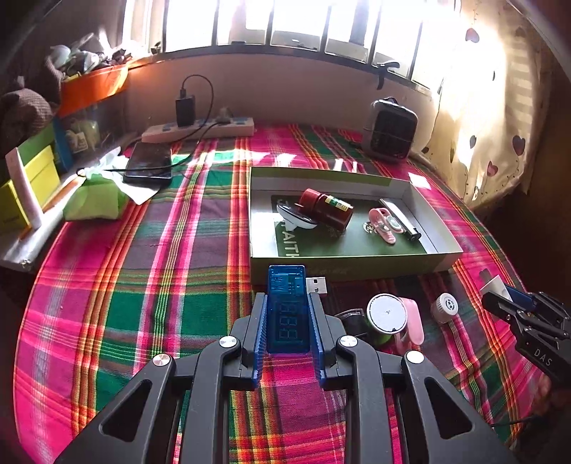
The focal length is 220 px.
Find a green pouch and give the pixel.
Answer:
(95,199)

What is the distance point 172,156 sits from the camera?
0.346 m

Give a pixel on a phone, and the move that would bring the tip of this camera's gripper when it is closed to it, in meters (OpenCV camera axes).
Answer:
(150, 162), offset (-0.210, -0.159, 0.150)

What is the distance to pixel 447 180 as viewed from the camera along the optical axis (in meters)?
0.523

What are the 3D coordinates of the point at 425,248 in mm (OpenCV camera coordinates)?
(183, 7, 244)

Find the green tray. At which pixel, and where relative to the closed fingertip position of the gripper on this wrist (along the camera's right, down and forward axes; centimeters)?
(342, 266), offset (4.8, -1.5, 4.7)

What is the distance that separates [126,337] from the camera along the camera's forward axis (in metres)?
0.132

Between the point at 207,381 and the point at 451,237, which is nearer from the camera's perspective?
the point at 207,381

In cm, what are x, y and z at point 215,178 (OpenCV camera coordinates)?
(-10.0, -9.2, 29.4)

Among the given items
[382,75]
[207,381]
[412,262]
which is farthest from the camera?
[382,75]

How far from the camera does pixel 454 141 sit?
0.475 metres

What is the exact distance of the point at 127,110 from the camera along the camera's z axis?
0.421 meters

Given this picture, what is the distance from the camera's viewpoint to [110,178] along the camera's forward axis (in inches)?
7.57

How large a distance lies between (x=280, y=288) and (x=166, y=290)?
11.4cm

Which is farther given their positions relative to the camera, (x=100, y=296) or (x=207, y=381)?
(x=100, y=296)

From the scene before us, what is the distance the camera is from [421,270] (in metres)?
0.207

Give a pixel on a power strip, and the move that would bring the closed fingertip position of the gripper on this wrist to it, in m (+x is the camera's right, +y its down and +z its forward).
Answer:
(198, 130), offset (-0.182, -0.272, 0.264)

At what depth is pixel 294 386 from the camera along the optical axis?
5.11 inches

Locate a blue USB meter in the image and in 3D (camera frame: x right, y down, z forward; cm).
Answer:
[287,306], at (0.1, 3.4, 11.4)

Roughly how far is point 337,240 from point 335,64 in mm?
509

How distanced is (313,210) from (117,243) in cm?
22.6

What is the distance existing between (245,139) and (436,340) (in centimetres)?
46.1
